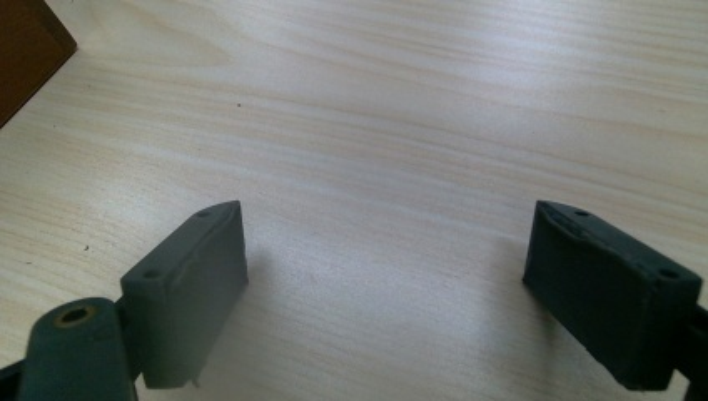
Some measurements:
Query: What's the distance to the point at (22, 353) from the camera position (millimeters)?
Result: about 84 millimeters
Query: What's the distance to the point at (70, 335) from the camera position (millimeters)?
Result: about 53 millimeters
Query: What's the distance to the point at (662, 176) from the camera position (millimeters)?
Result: about 123 millimeters
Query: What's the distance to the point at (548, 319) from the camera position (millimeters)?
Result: about 101 millimeters
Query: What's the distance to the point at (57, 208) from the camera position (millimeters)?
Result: about 116 millimeters
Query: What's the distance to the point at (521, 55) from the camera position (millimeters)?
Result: about 150 millimeters
